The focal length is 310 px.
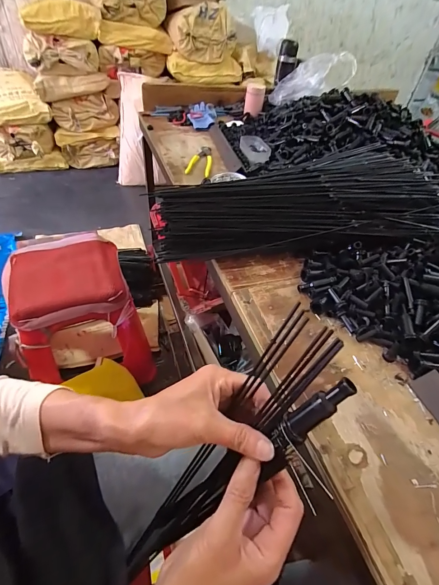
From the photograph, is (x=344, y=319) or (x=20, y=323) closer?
(x=344, y=319)

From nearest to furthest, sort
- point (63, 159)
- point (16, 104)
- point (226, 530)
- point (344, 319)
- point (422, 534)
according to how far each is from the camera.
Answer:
point (226, 530), point (422, 534), point (344, 319), point (16, 104), point (63, 159)

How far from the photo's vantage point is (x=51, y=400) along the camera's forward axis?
30.6 centimetres

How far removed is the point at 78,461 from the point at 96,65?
2.127 m

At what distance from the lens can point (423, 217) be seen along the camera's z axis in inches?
22.25

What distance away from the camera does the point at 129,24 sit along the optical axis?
1.716 meters

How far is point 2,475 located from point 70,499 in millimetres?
86

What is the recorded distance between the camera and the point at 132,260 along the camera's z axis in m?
1.443

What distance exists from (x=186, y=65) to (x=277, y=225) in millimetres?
1756

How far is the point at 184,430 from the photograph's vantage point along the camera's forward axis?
25.7 cm

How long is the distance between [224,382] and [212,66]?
208.0 cm

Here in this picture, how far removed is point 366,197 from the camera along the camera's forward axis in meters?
0.568

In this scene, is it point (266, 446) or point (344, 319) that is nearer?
point (266, 446)

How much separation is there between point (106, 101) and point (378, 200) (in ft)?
6.381

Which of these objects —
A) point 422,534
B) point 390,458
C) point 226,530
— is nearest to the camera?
point 226,530

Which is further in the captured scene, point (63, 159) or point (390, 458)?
point (63, 159)

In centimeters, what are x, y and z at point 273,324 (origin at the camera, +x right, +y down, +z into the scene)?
(8.3, 4.8, 47.8)

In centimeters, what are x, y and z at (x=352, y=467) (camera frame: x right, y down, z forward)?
(14.7, 19.2, 34.8)

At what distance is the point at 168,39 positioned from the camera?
5.874 ft

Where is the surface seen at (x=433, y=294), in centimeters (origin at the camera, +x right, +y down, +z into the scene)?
(32.3, 0.1, 46.4)

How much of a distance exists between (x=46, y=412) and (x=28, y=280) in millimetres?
674

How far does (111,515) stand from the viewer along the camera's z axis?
0.382m

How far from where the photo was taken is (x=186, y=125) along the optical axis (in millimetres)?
999
